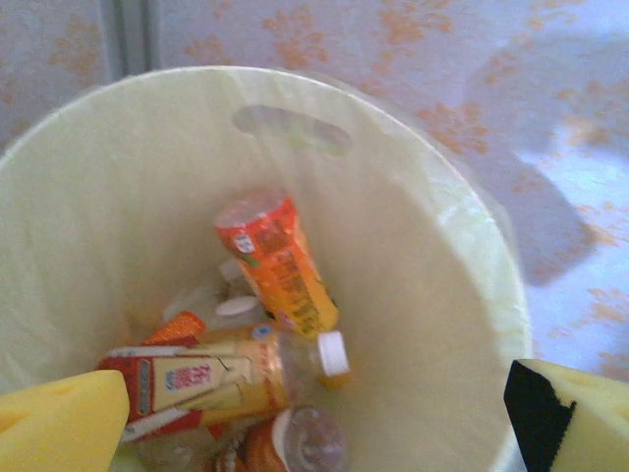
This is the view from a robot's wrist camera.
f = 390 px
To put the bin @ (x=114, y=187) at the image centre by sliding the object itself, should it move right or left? right
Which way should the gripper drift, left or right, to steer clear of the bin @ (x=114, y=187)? right
